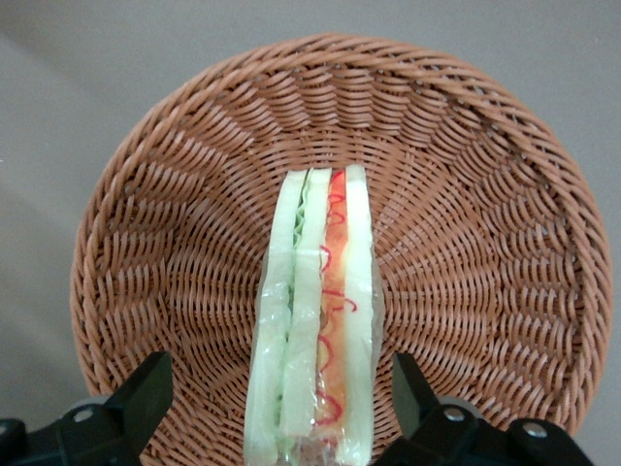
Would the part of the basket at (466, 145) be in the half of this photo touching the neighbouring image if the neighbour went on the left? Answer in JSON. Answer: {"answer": "no"}
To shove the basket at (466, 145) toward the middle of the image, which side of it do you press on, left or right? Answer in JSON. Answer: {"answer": "right"}
